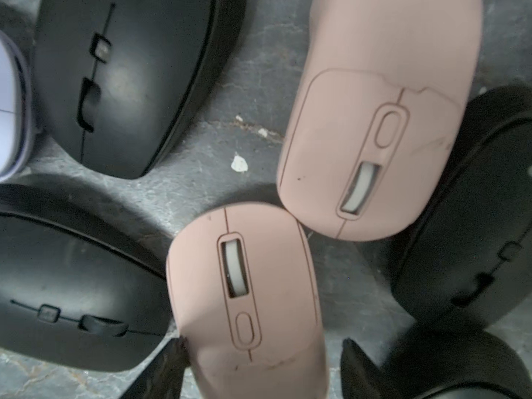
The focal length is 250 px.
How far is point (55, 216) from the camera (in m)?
0.100
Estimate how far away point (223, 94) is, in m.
0.109
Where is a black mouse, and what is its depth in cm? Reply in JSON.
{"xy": [132, 50], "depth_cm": 8.0}
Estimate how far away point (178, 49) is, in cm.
8.1
